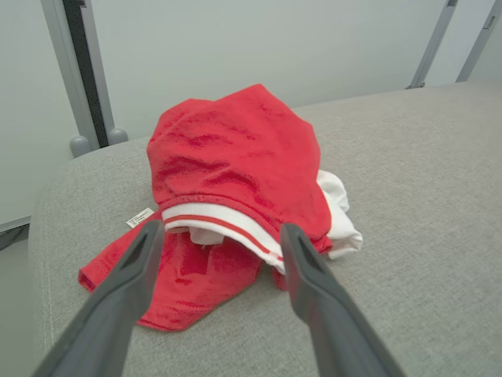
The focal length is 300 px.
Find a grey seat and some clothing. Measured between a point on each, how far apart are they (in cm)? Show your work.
Grey seat: pixel (472, 162), depth ≈ 34.0 cm
Clothing: pixel (238, 179), depth ≈ 18.0 cm
Offset in the image plane ≈ 28.8 cm
Depth offset = 34.0 - 18.0 = 16.0 cm
Total distance = √(offset in the image plane² + depth offset²) = √(28.8² + 16.0²) = 32.9 cm
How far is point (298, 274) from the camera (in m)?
0.08
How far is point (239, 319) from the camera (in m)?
0.19
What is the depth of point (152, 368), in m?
0.18
